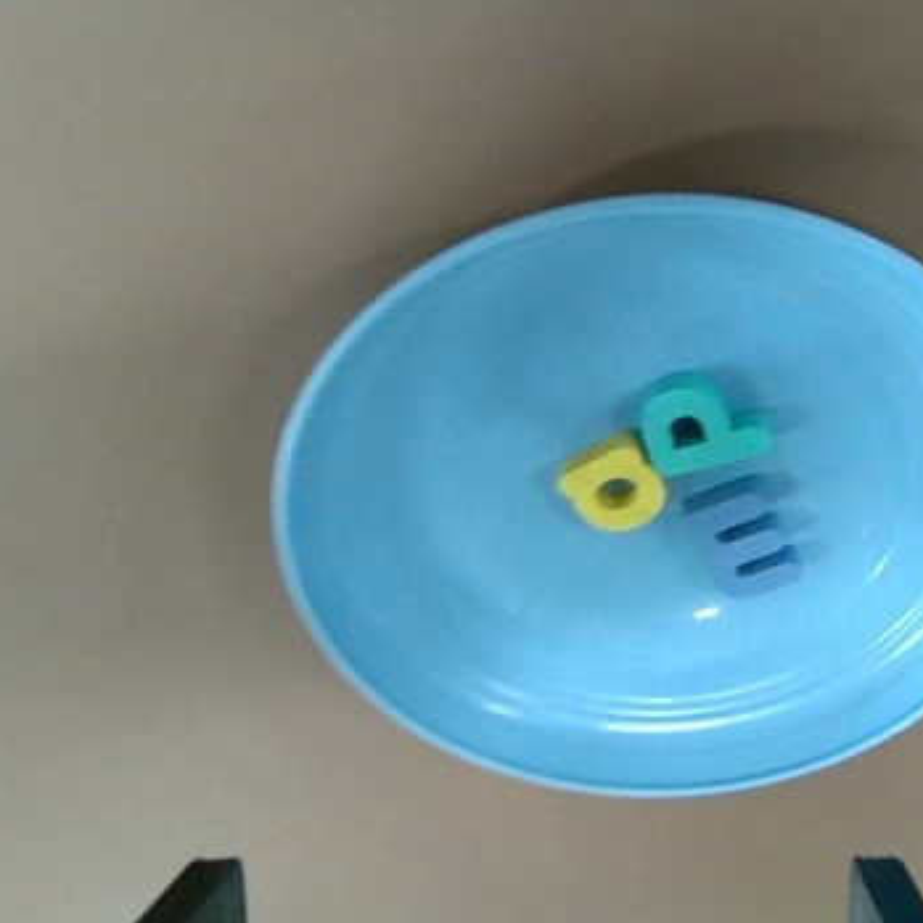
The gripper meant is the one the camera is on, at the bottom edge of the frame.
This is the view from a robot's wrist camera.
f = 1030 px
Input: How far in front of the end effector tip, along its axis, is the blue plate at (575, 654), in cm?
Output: Around 14.3 cm forward.
